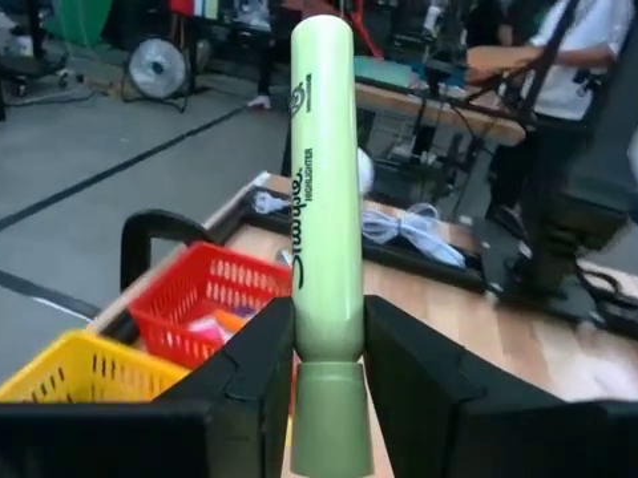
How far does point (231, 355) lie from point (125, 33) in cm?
525.3

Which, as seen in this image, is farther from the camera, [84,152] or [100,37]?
[100,37]

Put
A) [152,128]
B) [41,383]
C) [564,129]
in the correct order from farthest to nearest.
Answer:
[152,128]
[564,129]
[41,383]

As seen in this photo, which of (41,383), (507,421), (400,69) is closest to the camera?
(507,421)

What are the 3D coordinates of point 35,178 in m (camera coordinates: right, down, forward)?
(-1.554, -0.331, 2.249)

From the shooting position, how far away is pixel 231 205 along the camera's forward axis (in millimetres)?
552

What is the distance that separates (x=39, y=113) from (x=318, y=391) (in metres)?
3.759

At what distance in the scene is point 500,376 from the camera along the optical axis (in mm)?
68

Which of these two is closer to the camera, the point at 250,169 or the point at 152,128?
the point at 250,169

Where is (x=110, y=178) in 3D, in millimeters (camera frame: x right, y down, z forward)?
(-1206, -350, 2419)

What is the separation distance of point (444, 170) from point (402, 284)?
2.546m

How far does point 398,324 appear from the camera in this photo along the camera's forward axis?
8.8cm

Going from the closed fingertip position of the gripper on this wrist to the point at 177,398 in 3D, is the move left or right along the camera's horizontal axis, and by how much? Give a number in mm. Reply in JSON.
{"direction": "left", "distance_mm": 22}

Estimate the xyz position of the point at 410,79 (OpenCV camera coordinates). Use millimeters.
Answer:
(381, -675, 1846)

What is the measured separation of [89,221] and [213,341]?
2.006 meters

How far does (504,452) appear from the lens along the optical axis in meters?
0.050

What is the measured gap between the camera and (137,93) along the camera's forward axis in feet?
12.153

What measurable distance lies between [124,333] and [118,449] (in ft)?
1.082

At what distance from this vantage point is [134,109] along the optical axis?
354.9 cm

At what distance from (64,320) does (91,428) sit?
1.673 metres

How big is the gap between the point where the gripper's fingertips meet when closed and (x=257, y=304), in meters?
0.289

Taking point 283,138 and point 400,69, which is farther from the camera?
point 283,138

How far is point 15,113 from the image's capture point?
9.762 ft

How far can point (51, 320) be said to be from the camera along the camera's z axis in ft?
4.670

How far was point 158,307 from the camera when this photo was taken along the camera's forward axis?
0.335 metres

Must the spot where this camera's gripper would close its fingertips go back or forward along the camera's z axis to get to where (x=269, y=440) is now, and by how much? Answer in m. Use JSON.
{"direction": "back", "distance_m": 0.045}

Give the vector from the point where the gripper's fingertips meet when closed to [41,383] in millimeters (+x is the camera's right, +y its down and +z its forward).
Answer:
(-167, 65, 133)
